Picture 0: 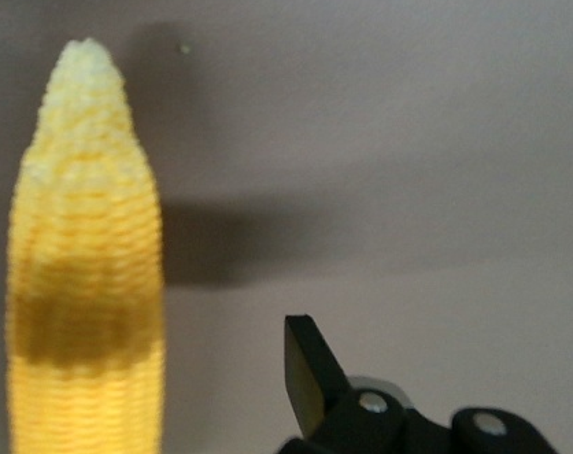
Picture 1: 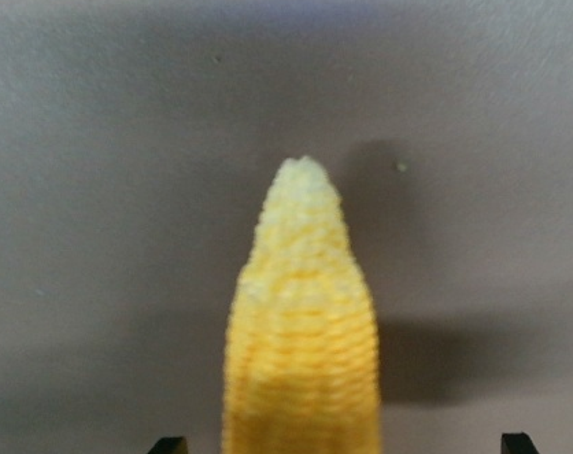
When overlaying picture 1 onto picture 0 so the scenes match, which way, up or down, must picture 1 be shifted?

Up

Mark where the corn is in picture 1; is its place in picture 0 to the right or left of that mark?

Left

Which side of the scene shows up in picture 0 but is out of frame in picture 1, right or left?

Right

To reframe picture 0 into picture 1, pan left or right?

Left

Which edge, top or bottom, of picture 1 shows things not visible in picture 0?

Top

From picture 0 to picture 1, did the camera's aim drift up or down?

Up

